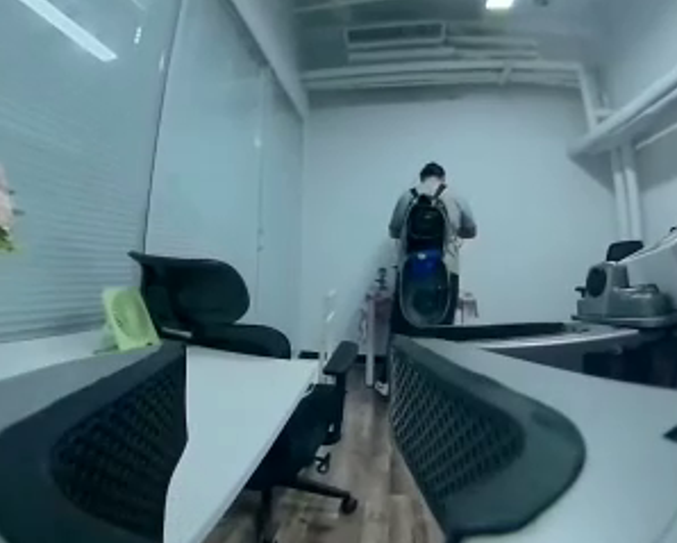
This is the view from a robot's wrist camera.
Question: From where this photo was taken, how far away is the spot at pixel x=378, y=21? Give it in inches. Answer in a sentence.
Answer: The spot at pixel x=378, y=21 is at a depth of 103.8 inches.

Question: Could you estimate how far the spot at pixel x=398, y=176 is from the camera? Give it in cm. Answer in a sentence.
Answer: The spot at pixel x=398, y=176 is at a depth of 311.7 centimeters.

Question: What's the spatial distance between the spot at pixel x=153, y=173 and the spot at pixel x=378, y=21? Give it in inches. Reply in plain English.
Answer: Straight-line distance, the spot at pixel x=153, y=173 to the spot at pixel x=378, y=21: 108.5 inches.

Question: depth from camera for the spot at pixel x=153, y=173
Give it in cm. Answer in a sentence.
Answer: From the lens, the spot at pixel x=153, y=173 is about 102.2 centimeters away.

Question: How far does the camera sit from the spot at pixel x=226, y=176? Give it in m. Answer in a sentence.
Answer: Relative to the camera, the spot at pixel x=226, y=176 sits at a depth of 1.588 meters.

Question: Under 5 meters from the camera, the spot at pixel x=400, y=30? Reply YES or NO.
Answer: YES

